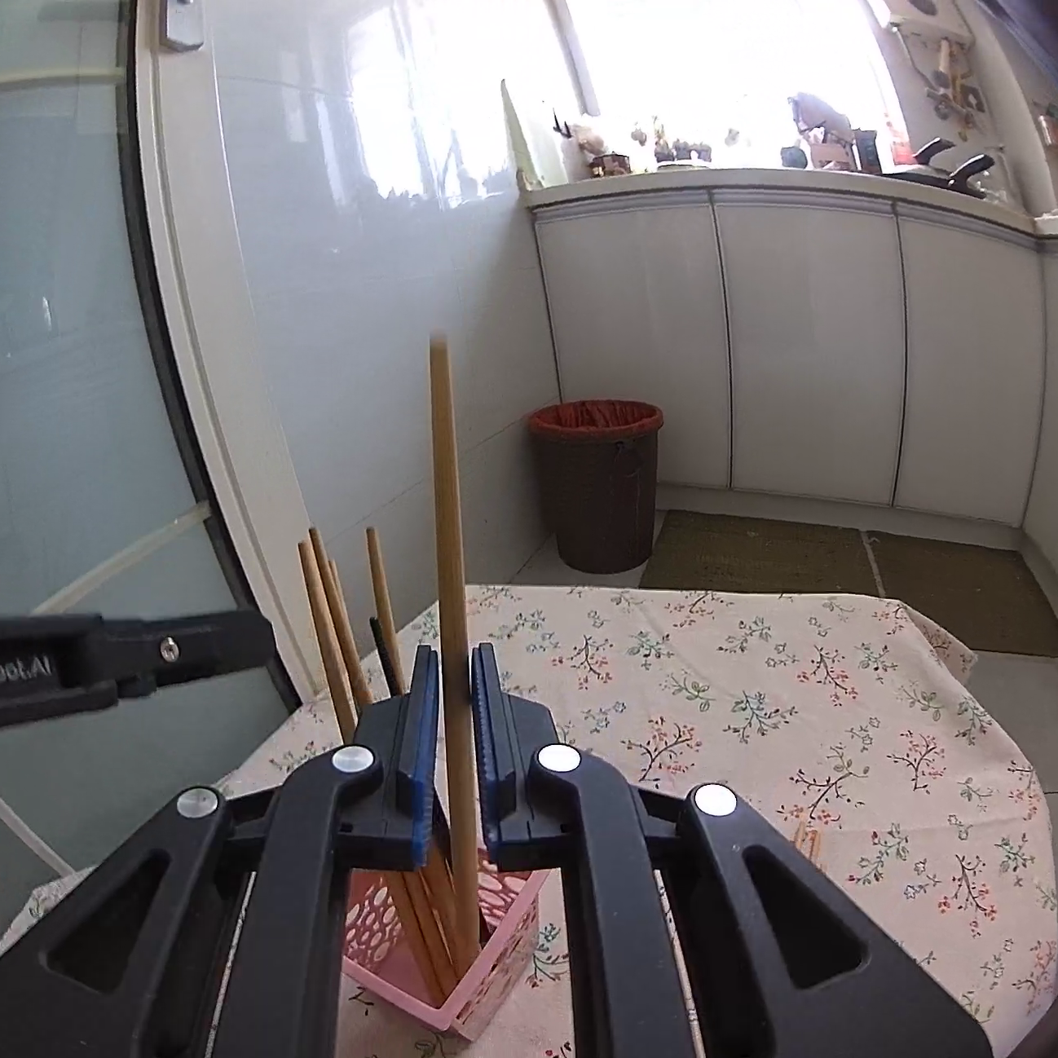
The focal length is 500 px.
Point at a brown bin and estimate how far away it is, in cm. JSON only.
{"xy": [597, 450], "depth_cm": 83.9}
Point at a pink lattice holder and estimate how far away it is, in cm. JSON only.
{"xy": [380, 962], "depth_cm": 19.1}
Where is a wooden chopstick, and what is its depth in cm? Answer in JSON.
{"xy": [456, 612], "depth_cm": 12.1}
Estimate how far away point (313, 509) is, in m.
0.570
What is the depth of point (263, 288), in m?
0.458
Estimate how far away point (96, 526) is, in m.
0.269
